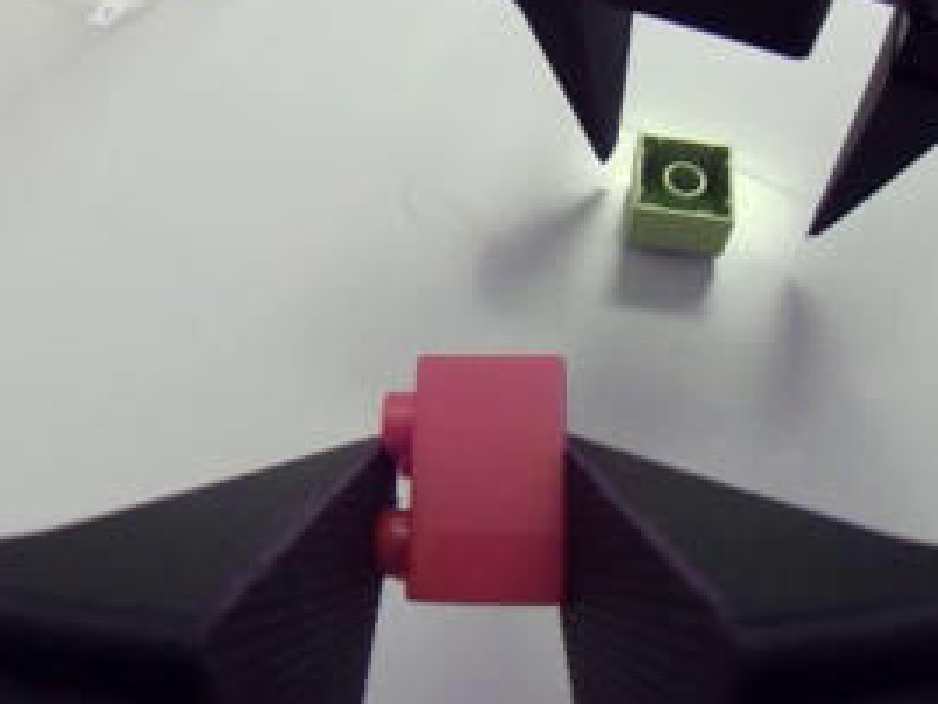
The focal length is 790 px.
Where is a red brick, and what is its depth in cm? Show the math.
Location: (491, 464)
Endpoints: (470, 355), (470, 604)
Apparent size = 604 − 355 = 249 px
Physical size ≈ 3.2 cm
Depth = focal length × physical size ÷ apparent size = 790 × 3.2 ÷ 249 = 10.2 cm
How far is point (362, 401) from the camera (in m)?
0.225
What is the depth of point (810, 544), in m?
0.056
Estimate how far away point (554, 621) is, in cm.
18.7
